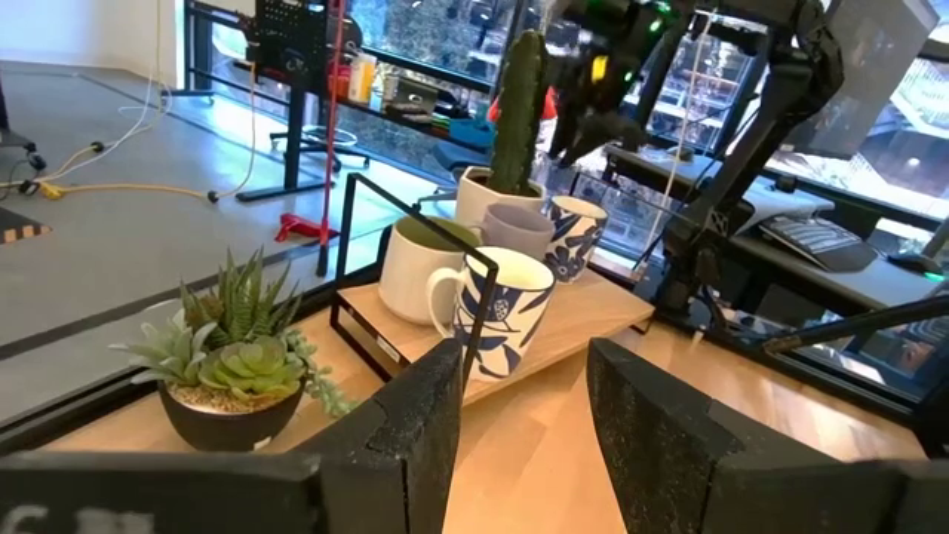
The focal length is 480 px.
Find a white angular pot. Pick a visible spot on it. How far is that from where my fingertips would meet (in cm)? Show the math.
Where the fingertips would meet: pixel (523, 355), depth ≈ 11.0 cm
White angular pot: pixel (469, 200), depth ≈ 70.1 cm
Ahead = object depth - fingertip depth = 70.1 - 11.0 = 59.1 cm
Right of the fingertips ≈ -2.4 cm
Down from the fingertips ≈ -12.2 cm
Straight-line distance = √(ahead² + right² + down²) = √(59.1² + (-2.4)² + (-12.2)²) = 60.4 cm
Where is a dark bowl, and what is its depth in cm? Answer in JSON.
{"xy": [232, 432], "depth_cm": 33.1}
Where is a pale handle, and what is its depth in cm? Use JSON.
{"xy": [447, 273], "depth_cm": 41.2}
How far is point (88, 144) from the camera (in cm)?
283.8
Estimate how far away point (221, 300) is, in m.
0.366
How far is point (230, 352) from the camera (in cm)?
34.7
